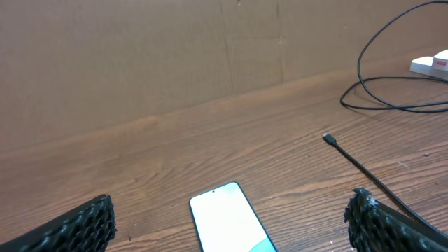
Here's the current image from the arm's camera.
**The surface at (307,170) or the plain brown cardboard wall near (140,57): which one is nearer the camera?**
The surface at (307,170).

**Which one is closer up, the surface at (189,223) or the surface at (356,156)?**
The surface at (189,223).

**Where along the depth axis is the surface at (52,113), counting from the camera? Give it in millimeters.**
562 mm.

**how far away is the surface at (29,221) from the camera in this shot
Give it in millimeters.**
349 mm.

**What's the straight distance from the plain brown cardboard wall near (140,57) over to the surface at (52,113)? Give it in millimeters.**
262 mm.

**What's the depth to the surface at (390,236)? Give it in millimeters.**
72 mm.

